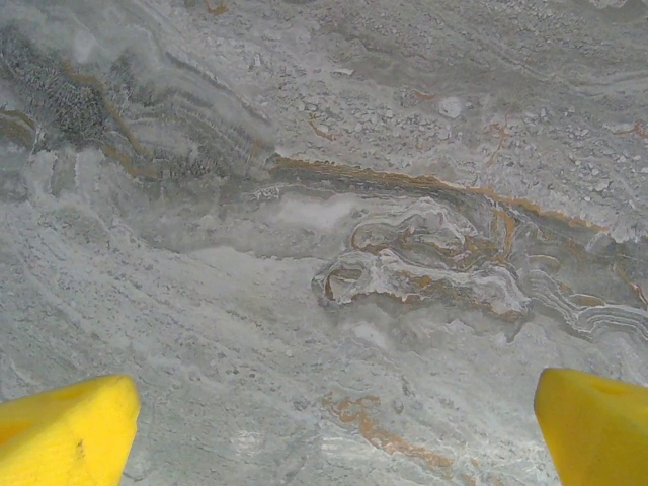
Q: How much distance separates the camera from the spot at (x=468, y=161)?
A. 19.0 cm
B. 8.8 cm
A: A. 19.0 cm
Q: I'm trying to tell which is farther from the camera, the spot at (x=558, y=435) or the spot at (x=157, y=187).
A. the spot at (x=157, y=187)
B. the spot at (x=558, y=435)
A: A. the spot at (x=157, y=187)
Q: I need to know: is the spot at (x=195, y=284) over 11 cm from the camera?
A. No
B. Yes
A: B. Yes
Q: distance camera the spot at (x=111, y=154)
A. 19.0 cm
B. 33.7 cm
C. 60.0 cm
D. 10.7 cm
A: A. 19.0 cm
